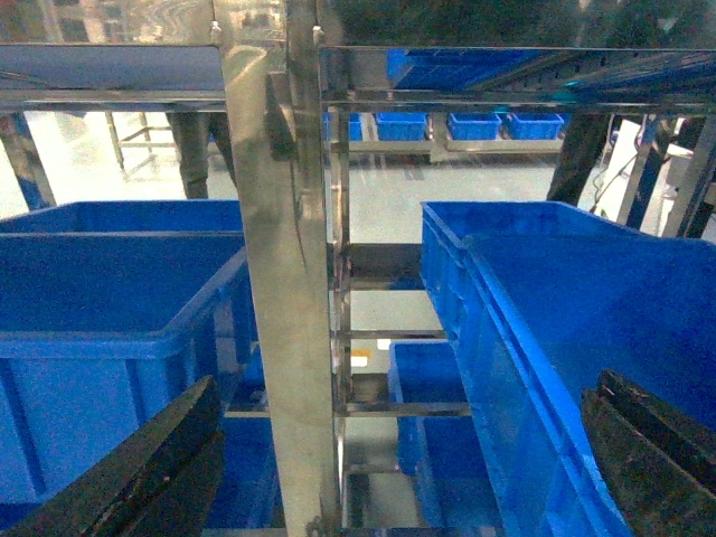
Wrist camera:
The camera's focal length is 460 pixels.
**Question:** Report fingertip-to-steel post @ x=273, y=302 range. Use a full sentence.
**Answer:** From the end effector fingertips to the steel post @ x=273, y=302 it is 5 inches.

